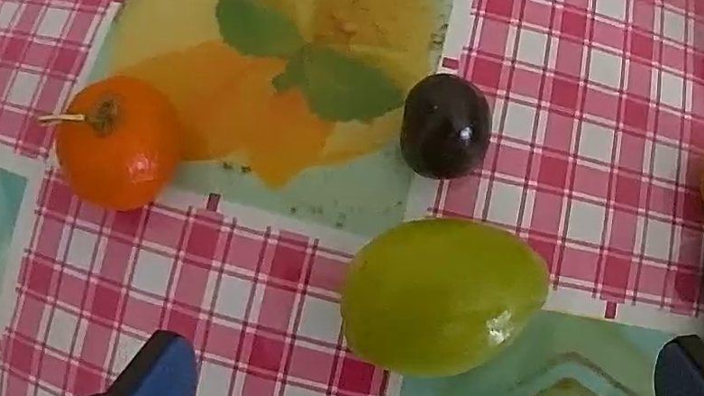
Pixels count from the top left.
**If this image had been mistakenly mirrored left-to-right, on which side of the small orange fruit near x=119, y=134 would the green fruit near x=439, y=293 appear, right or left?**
left

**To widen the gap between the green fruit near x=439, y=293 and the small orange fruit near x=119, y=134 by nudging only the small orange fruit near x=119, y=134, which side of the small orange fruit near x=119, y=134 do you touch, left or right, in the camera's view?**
right

